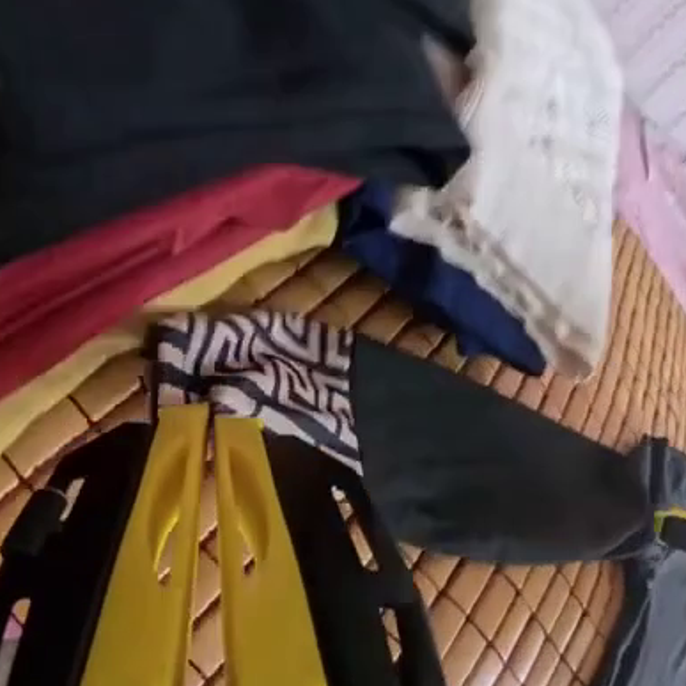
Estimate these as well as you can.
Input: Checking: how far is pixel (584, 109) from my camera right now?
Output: 39.8 centimeters
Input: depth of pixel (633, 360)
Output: 62.1 centimeters
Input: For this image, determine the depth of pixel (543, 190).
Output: 34.6 centimeters
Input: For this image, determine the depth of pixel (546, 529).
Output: 36.0 centimeters
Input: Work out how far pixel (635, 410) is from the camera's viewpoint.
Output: 57.0 centimeters
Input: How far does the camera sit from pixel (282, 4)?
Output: 12.9 centimeters
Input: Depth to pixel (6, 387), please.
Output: 16.6 centimeters
